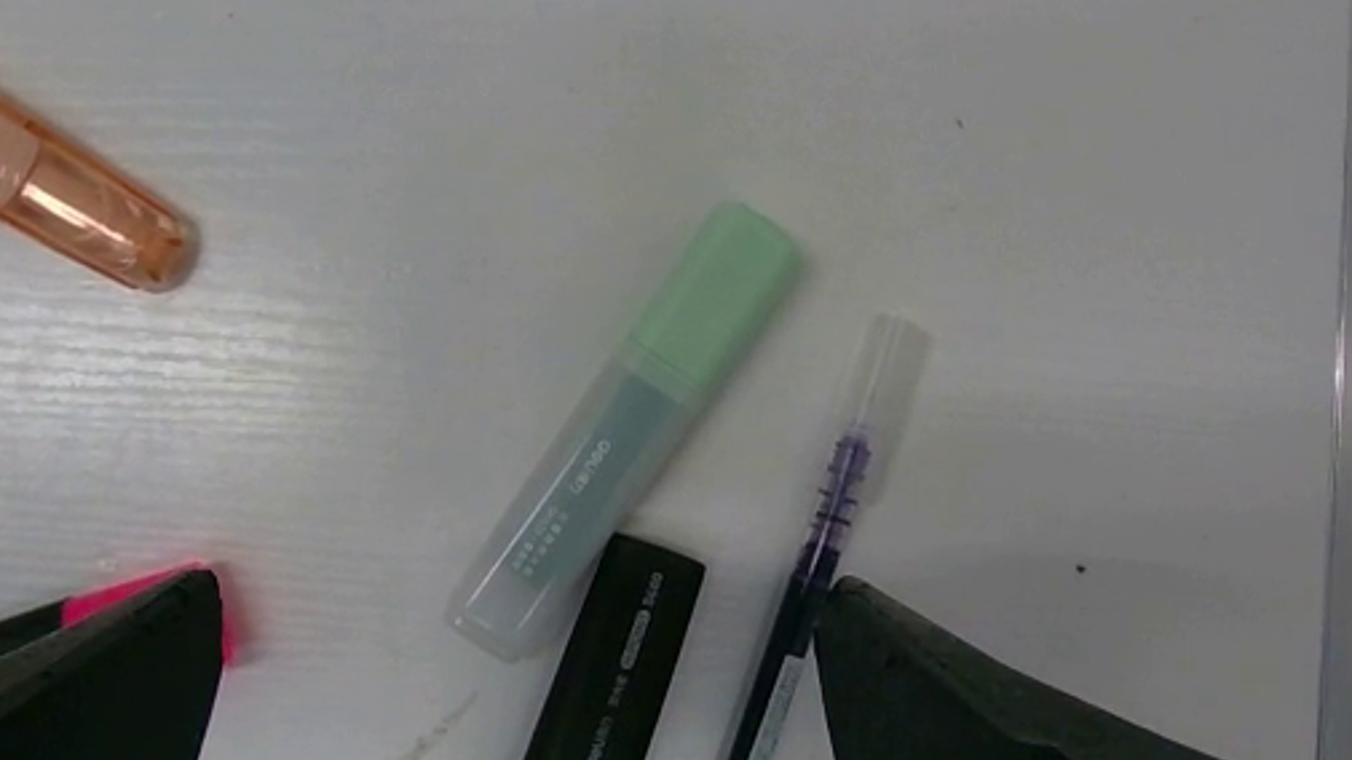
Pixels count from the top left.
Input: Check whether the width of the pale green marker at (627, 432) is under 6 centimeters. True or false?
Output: true
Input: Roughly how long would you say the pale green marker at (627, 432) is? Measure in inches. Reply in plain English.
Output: From one end to the other, the pale green marker at (627, 432) is roughly 4.7 inches.
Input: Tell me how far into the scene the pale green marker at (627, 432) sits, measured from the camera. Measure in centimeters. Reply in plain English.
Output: The camera is separated from the pale green marker at (627, 432) by 23.9 centimeters.
